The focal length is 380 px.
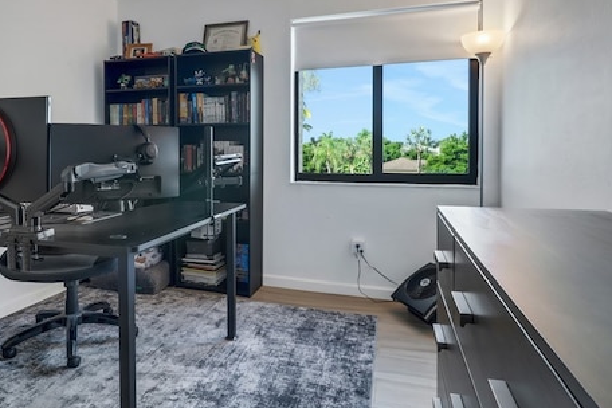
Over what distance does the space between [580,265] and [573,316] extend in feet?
0.88

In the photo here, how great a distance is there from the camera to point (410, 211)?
3020mm

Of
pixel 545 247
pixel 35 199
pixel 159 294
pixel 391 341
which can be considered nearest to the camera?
pixel 545 247

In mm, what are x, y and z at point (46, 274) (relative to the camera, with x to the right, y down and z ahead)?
(-1242, 336, 1726)

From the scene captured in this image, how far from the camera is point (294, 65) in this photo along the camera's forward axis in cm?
312

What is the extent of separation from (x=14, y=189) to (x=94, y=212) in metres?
0.66

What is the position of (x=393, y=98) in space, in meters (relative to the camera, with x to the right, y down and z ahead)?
(0.66, -0.82, 3.01)

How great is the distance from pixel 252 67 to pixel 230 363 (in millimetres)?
2083

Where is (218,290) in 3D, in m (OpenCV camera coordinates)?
(-0.73, 0.69, 3.11)

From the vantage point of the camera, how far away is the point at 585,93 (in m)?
1.56

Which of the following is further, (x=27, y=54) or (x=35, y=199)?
(x=27, y=54)

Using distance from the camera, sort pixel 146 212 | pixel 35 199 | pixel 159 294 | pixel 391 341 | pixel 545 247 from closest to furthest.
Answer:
1. pixel 545 247
2. pixel 35 199
3. pixel 146 212
4. pixel 391 341
5. pixel 159 294

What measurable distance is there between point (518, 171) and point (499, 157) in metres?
0.43

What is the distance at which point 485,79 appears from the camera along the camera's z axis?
2.80 meters

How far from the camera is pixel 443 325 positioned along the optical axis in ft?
4.27

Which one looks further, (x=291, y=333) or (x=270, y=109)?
(x=270, y=109)

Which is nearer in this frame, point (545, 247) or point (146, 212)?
point (545, 247)

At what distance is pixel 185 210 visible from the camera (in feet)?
6.73

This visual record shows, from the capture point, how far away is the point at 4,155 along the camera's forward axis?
4.14 feet

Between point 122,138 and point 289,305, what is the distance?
5.94 feet

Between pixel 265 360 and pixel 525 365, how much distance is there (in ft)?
5.73

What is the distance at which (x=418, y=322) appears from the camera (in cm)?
273

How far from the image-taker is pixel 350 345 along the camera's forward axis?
235 centimetres
